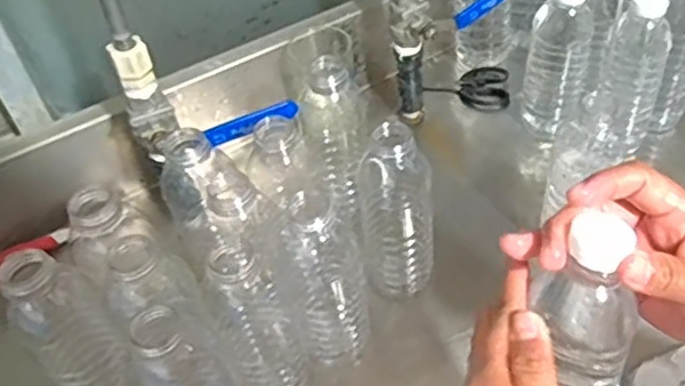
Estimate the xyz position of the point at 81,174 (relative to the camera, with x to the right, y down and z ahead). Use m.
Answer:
(-0.234, -0.018, 0.679)

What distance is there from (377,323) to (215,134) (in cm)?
20.8

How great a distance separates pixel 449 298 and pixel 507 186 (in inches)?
5.32

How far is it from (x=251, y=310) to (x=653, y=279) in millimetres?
311

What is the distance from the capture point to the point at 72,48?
2.336ft

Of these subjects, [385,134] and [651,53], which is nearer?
[385,134]

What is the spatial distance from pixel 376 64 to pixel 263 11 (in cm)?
13.4

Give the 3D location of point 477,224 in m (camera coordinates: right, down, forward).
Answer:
(0.125, 0.029, 0.649)

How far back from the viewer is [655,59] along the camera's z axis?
630 mm

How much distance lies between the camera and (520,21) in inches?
31.35

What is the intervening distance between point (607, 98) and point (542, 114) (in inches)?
2.75

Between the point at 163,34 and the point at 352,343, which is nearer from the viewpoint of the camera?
the point at 352,343

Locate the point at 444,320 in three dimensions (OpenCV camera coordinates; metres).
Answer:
(0.087, 0.107, 0.601)

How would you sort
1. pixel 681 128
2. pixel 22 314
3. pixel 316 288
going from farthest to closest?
pixel 681 128
pixel 316 288
pixel 22 314

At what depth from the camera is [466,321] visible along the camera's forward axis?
59.5 cm

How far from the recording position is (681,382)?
0.523 m

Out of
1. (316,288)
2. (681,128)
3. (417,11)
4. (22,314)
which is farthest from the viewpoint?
(681,128)

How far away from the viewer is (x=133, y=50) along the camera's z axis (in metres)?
0.537

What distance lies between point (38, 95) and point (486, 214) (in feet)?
1.434

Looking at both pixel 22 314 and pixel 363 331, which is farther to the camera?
pixel 363 331

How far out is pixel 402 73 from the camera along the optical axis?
710mm

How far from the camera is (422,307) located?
0.615m

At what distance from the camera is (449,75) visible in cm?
81.0
